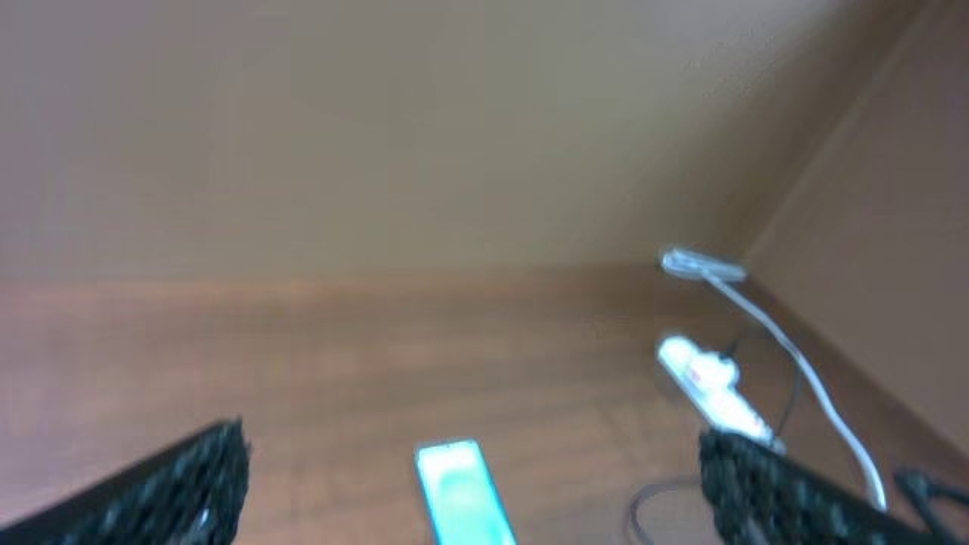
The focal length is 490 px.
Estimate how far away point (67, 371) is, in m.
0.472
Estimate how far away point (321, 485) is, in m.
0.453
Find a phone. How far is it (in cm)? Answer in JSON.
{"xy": [470, 520], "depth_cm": 46.0}
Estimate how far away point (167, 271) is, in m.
0.605
